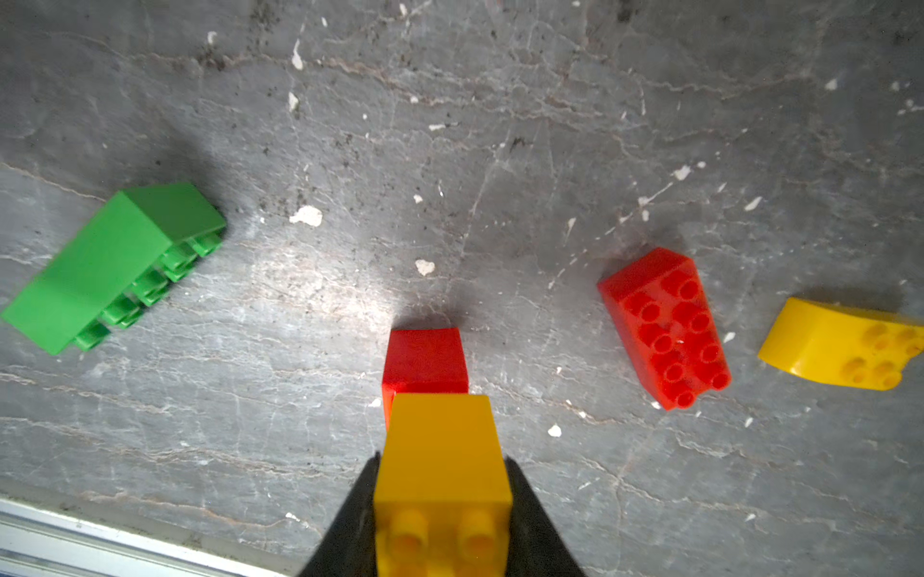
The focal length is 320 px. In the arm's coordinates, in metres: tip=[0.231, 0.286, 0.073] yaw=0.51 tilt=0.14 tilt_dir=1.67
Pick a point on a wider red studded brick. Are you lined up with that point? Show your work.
Wider red studded brick: pixel (652, 295)
Spot straight below the gripper: (447, 474)
Offset right in the picture ~ 0.088 m
Offset up in the picture ~ 0.034 m
Picture right, in the arm's axes = (cos(yaw), sin(yaw)) = (cos(0.51), sin(0.51)) = (0.873, 0.488)
Picture up, in the arm's axes = (-sin(yaw), cos(yaw)) = (-0.488, 0.873)
Move = offset right * picture right + offset up * picture up = 0.088 * (0.873, 0.488) + 0.034 * (-0.488, 0.873) = (0.060, 0.073) m
New position = tip + move = (0.231, 0.286) + (0.060, 0.073) = (0.291, 0.359) m
Distance to move = sqrt(0.060**2 + 0.073**2) = 0.094 m
Lined up (within 0.02 m)? 0.094 >= 0.02, so no
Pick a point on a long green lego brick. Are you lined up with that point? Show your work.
Long green lego brick: pixel (136, 249)
Spot straight below the gripper: (447, 474)
Offset right in the picture ~ -0.098 m
Offset up in the picture ~ 0.057 m
Picture right, in the arm's axes = (cos(yaw), sin(yaw)) = (cos(0.51), sin(0.51)) = (0.873, 0.488)
Picture up, in the arm's axes = (-sin(yaw), cos(yaw)) = (-0.488, 0.873)
Move = offset right * picture right + offset up * picture up = -0.098 * (0.873, 0.488) + 0.057 * (-0.488, 0.873) = (-0.113, 0.002) m
New position = tip + move = (0.231, 0.286) + (-0.113, 0.002) = (0.118, 0.288) m
Distance to move = sqrt((-0.113)**2 + 0.002**2) = 0.113 m
Lined up (within 0.02 m)? 0.113 >= 0.02, so no
